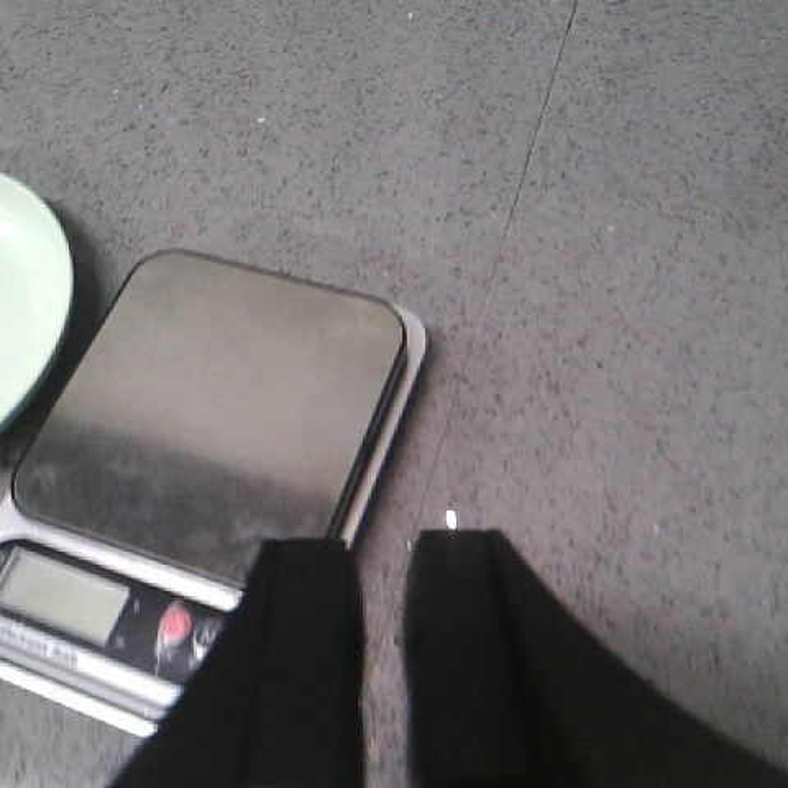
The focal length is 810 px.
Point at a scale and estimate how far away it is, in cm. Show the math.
Location: (224, 419)
Edge pixels: (71, 706), (308, 282)
Apparent span = √((308 − 71)² + (706 − 282)²) = 486 px
True span ≈ 19.8 cm
Distance = focal length × true span ÷ apparent span = 810 × 19.8 ÷ 486 = 33.0 cm
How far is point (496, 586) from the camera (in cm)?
9.7
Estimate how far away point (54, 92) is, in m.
0.494
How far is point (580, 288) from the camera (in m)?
0.402
